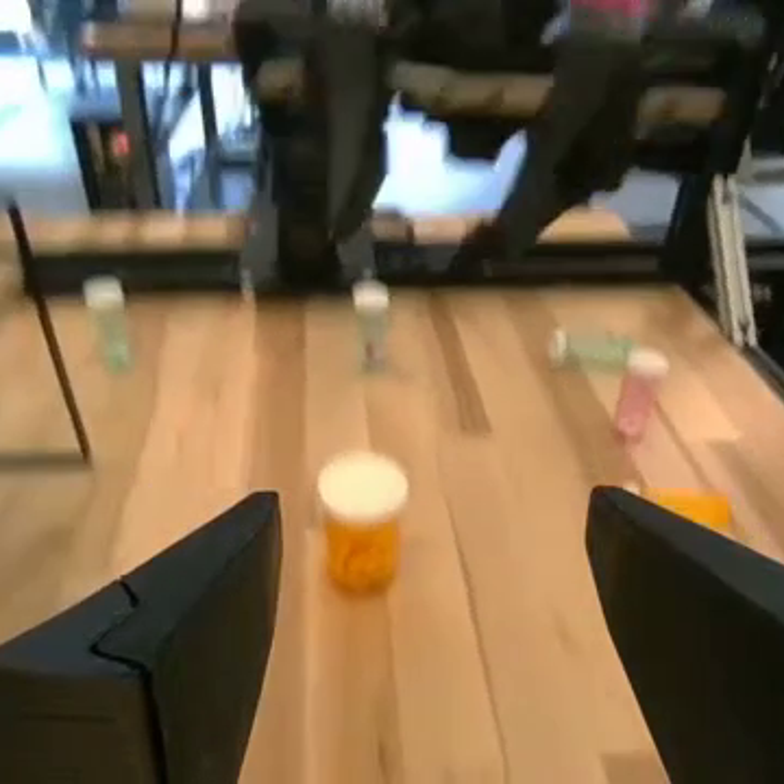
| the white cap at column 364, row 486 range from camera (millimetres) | 360 |
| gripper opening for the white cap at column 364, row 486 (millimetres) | 45 |
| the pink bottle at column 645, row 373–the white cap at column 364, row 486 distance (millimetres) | 222 |
